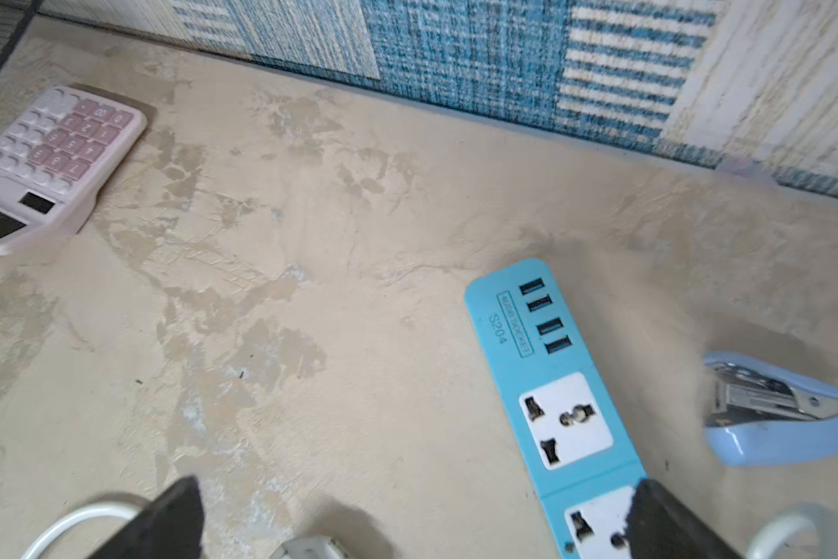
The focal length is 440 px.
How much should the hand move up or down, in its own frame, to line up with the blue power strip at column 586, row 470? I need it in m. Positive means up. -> -0.085
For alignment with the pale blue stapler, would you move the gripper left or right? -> right
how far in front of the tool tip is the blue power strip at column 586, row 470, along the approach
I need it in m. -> 0.081
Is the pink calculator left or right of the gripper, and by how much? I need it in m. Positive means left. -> +0.307
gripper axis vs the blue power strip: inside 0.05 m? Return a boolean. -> False
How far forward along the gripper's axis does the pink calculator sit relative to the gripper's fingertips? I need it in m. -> 0.259
